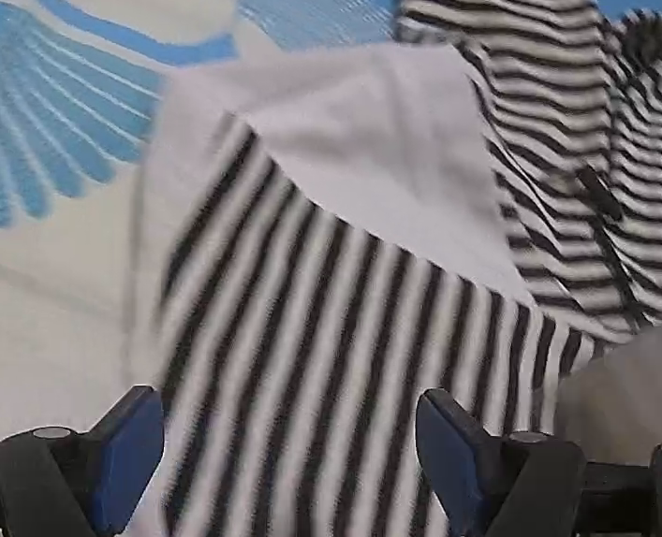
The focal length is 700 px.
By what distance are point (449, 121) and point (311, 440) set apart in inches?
6.62

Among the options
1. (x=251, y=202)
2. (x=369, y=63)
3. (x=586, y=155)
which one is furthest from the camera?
(x=586, y=155)

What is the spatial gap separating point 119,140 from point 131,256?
0.195 ft

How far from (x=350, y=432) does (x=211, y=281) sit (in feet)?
0.255

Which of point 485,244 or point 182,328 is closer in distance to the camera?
point 182,328

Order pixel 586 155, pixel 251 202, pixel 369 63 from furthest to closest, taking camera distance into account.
pixel 586 155, pixel 369 63, pixel 251 202

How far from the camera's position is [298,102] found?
0.322 m

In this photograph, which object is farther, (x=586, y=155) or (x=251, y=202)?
(x=586, y=155)

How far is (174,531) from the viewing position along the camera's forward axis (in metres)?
0.215

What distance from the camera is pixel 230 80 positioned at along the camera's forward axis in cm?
32.4

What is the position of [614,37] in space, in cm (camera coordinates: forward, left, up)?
(42.6, -19.4, 15.3)

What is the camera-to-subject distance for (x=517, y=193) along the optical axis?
34.1cm

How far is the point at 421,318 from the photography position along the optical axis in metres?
0.294

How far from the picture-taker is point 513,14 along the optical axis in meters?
0.413

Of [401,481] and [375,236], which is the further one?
[375,236]

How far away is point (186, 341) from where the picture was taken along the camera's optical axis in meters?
0.248

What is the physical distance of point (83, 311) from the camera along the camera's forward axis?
25.1cm

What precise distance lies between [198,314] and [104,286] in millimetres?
40

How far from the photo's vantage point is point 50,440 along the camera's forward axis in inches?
3.76

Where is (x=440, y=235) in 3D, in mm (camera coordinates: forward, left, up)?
(323, -51, 15)

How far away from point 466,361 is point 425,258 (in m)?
0.051

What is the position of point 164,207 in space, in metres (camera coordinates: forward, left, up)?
(0.265, 0.065, 0.024)

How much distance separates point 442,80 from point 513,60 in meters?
0.105
